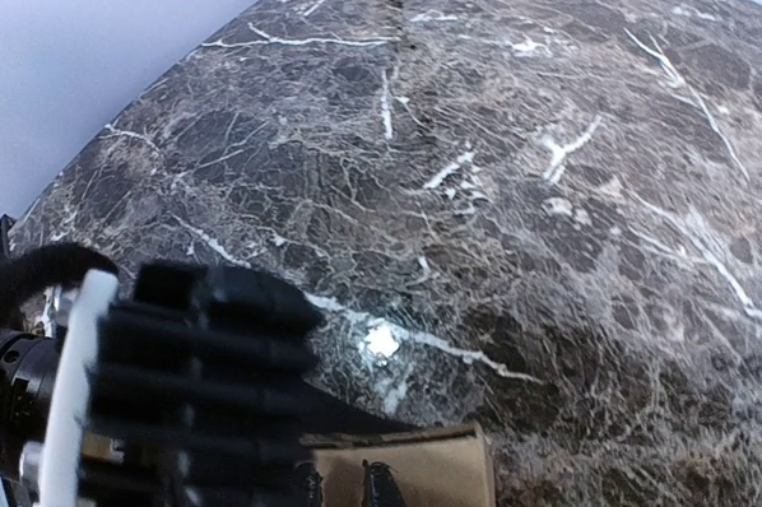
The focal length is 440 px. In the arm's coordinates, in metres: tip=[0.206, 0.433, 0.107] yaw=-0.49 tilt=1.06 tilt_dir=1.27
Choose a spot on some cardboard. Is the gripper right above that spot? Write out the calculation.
Cardboard: at (444, 468)
Going straight down, the gripper lands at: (343, 481)
Gap right in the picture ≈ 0.022 m
Gap up in the picture ≈ 0.003 m
Picture right, in the arm's axes = (cos(yaw), sin(yaw)) = (cos(-0.49), sin(-0.49)) = (0.882, -0.471)
Picture up, in the arm's axes = (-sin(yaw), cos(yaw)) = (0.471, 0.882)
Move = gap right * picture right + gap up * picture up = 0.022 * (0.882, -0.471) + 0.003 * (0.471, 0.882) = (0.021, -0.008) m
New position = tip + move = (0.206, 0.433) + (0.021, -0.008) = (0.227, 0.425) m
Length of the move = sqrt(0.021^2 + (-0.008)^2) = 0.022 m
Lined up (within 0.02 m)? 0.022 >= 0.02, so no
